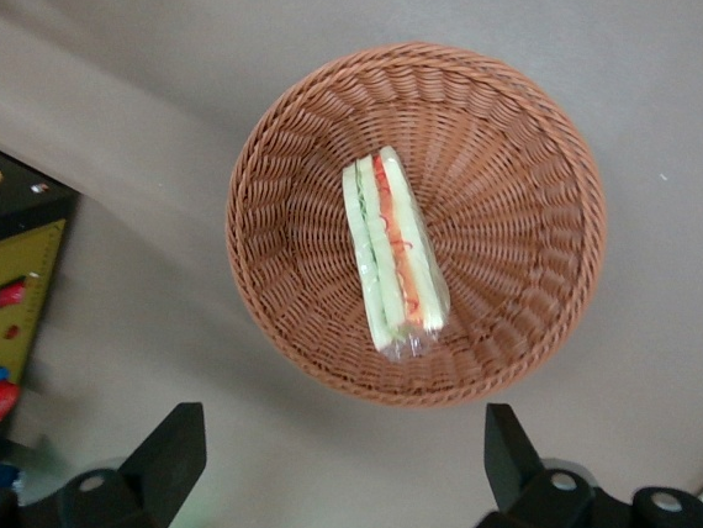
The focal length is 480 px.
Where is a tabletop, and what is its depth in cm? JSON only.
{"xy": [677, 103], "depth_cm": 36.9}
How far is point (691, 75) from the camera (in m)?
0.362
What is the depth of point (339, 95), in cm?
35.5
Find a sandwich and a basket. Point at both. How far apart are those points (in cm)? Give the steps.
Sandwich: pixel (395, 257), depth ~ 33.2 cm
Basket: pixel (529, 178), depth ~ 38.9 cm
Difference across the image ~ 12.8 cm
Depth difference = 38.9 - 33.2 = 5.7 cm
Distance = sqrt(difference across the image**2 + depth difference**2) = sqrt(12.8**2 + 5.7**2) = 14.0 cm
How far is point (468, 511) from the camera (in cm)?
52.2
